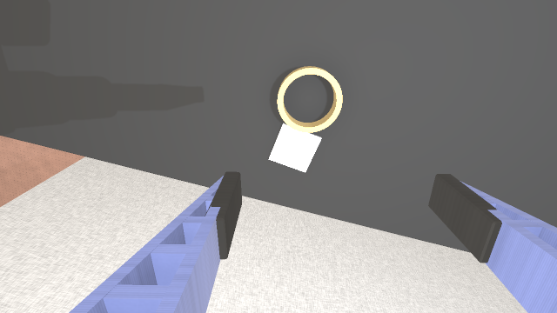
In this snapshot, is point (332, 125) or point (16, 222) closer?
point (332, 125)

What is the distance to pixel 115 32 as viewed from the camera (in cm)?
37.7

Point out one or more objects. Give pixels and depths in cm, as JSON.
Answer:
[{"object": "tile", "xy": [294, 148], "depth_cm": 43.6}]

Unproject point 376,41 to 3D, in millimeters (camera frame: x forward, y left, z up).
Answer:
(372, -135, 159)

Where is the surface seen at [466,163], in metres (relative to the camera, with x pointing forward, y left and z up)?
(0.442, -0.308, -0.012)

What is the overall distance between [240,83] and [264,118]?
2.47 inches

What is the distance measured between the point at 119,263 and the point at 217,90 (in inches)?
20.33

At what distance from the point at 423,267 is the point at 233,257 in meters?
0.67

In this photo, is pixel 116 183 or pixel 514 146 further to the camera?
pixel 116 183

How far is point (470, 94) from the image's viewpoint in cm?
39.7

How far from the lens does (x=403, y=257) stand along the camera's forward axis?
965mm

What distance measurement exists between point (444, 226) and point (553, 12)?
350 millimetres

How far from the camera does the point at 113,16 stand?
0.37 metres

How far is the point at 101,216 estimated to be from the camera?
29.86 inches

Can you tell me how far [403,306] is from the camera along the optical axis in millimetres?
765

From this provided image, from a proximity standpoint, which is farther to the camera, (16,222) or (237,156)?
(16,222)

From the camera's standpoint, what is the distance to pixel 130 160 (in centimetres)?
45.8

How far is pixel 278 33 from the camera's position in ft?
1.22
